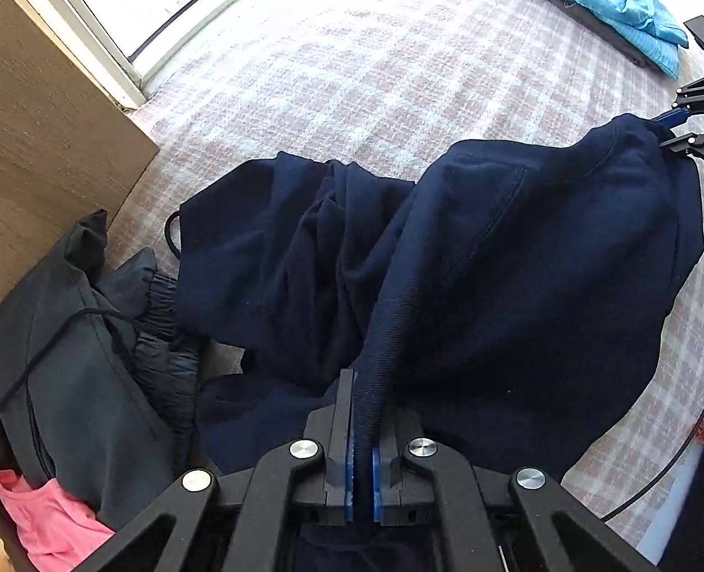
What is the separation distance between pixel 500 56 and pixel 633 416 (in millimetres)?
338

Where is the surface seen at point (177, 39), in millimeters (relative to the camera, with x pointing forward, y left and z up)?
(288, 205, 285)

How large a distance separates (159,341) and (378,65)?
10.86 inches

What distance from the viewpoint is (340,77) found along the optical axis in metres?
0.258

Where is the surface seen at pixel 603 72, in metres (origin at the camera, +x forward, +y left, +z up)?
(0.248, -0.271, 0.234)

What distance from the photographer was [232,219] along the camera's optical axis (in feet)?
0.700

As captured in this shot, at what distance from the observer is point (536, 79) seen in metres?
0.248

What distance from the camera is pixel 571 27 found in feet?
0.864

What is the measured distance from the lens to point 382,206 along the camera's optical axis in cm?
17.4

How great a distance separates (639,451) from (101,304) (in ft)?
1.362

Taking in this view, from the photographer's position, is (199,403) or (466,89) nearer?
(199,403)

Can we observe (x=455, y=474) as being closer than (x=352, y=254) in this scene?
Yes

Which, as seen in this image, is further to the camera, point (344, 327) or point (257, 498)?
point (344, 327)

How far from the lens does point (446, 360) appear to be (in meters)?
0.134

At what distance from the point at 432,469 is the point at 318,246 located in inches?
5.35

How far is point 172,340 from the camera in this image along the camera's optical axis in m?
0.196

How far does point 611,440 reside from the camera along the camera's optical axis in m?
0.187
